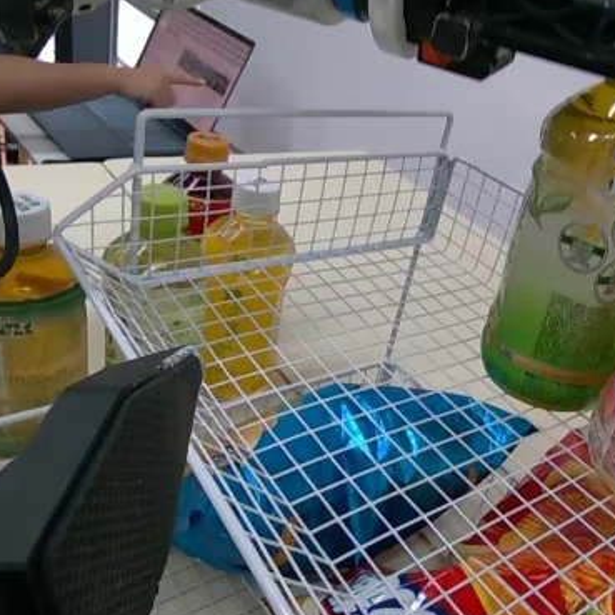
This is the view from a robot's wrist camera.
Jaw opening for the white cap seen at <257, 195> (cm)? Somewhere near 2.8 cm.
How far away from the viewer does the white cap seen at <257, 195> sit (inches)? 15.6 in or so.
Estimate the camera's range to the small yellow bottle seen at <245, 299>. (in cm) It's roughly 41.0 cm from the lens.
